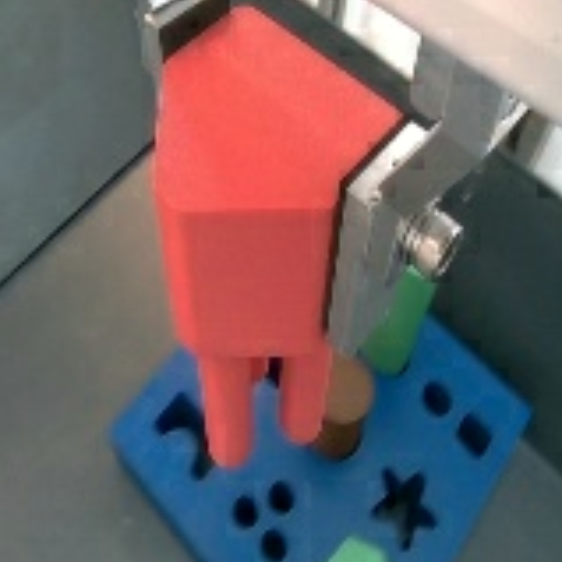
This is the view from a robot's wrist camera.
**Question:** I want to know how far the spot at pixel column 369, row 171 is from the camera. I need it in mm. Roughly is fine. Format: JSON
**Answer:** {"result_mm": 111}

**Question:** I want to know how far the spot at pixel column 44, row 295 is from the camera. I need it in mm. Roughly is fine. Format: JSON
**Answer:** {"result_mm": 504}

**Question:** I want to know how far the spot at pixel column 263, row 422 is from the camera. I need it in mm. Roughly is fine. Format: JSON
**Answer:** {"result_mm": 410}

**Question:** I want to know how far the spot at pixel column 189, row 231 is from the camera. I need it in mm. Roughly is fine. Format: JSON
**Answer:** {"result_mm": 112}

